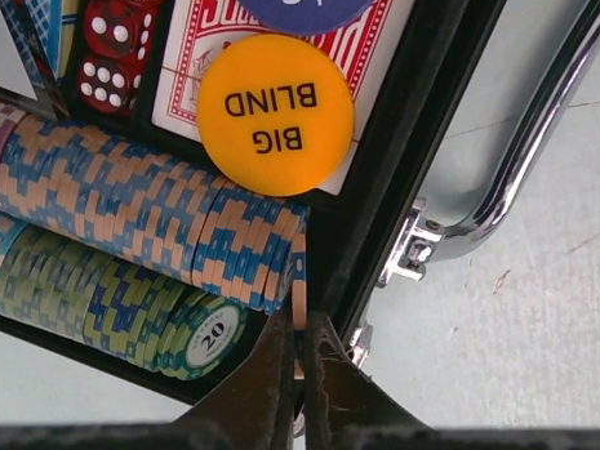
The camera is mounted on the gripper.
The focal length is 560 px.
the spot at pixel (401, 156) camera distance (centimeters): 16.2
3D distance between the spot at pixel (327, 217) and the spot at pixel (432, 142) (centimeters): 4.4
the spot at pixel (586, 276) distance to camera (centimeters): 20.2
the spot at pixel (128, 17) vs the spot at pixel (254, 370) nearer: spot at pixel (254, 370)
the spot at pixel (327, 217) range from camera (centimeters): 18.2
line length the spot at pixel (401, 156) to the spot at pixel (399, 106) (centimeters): 1.4
